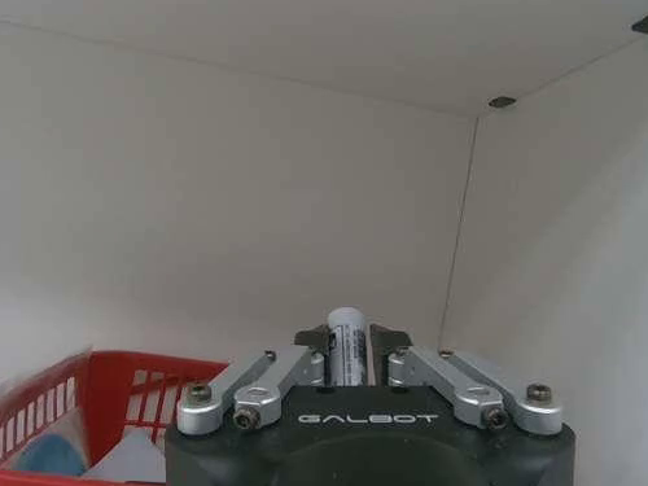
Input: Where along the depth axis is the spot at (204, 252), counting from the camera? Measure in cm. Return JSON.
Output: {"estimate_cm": 36.6}
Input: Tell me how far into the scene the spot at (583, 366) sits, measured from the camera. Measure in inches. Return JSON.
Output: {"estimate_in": 8.6}
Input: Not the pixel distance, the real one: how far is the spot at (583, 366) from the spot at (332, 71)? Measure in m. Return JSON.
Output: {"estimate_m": 0.227}
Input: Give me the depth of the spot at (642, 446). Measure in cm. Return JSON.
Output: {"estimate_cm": 18.1}
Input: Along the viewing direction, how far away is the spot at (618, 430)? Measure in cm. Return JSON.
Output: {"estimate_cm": 19.3}
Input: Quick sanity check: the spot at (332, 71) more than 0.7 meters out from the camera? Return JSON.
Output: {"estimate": false}
